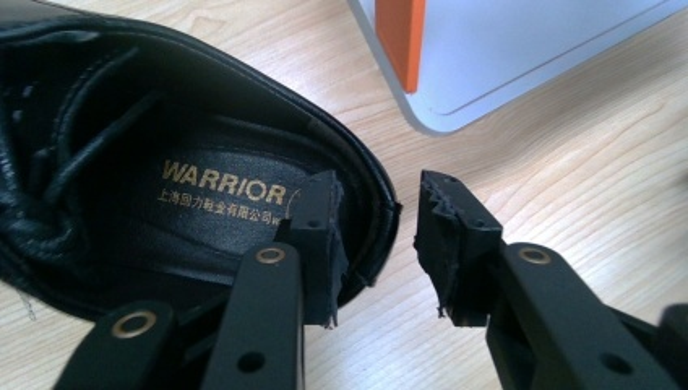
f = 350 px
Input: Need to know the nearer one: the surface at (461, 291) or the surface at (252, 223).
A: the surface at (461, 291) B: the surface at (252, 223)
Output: A
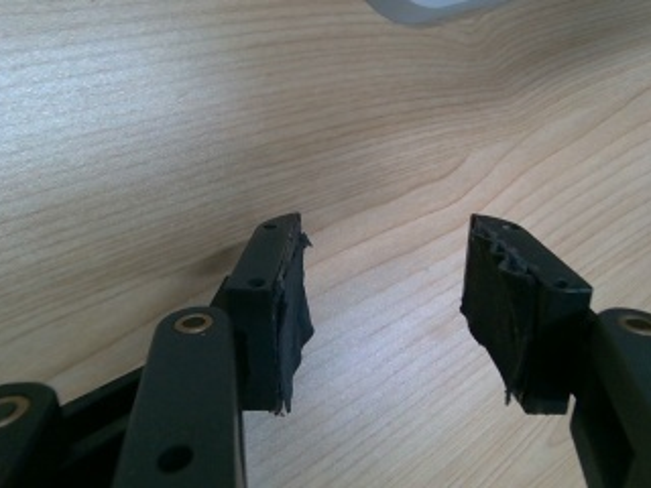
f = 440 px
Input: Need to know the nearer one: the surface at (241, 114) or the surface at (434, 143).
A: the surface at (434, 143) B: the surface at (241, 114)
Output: B
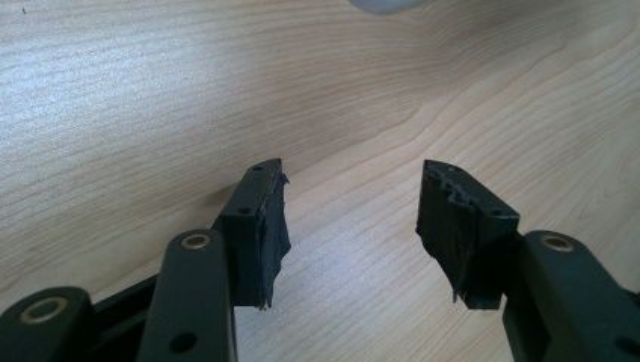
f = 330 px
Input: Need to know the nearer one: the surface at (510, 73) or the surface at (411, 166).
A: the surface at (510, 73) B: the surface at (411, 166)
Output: B
